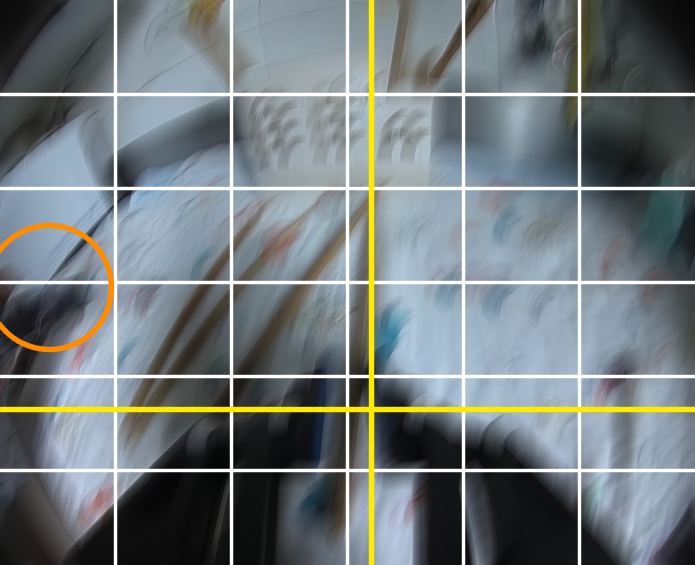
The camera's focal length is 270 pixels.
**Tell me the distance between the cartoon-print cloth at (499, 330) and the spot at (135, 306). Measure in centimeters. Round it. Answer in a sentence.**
The distance of the cartoon-print cloth at (499, 330) from the spot at (135, 306) is about 29 cm.

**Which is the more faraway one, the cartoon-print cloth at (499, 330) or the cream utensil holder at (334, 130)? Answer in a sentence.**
Looking at the cartoon-print cloth at (499, 330) and the cream utensil holder at (334, 130), the one further back is the cream utensil holder.

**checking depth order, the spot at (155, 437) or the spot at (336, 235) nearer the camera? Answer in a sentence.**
Between the spot at (155, 437) and the spot at (336, 235), the one more in the foreground is the spot at (155, 437).

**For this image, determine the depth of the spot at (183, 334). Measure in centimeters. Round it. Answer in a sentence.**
The estimated depth of the spot at (183, 334) from the camera is 16 cm.

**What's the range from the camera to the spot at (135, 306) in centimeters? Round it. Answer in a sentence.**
The distance between the lens and the spot at (135, 306) is 19 cm.

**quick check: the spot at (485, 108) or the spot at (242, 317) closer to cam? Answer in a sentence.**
Depth-wise, of the spot at (485, 108) and the spot at (242, 317), the nearer is the spot at (242, 317).

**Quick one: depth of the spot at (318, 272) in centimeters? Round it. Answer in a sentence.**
From the look of it, the spot at (318, 272) is 18 cm from the camera.

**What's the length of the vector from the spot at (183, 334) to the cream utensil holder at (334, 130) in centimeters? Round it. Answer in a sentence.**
As the crow flies, the spot at (183, 334) to the cream utensil holder at (334, 130) is 21 cm.

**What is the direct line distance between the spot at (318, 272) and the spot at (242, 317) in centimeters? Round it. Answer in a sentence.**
The Euclidean distance from the spot at (318, 272) to the spot at (242, 317) measures 6 cm.

